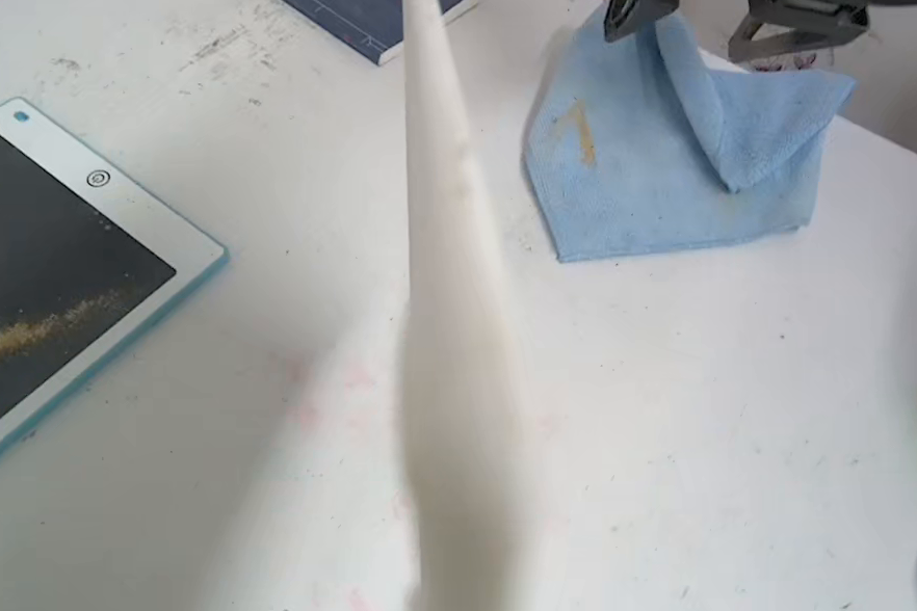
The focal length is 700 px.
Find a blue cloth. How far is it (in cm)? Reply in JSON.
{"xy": [673, 157], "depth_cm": 51.9}
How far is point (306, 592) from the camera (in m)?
0.310
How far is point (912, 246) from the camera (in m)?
0.503
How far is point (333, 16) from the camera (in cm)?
54.6
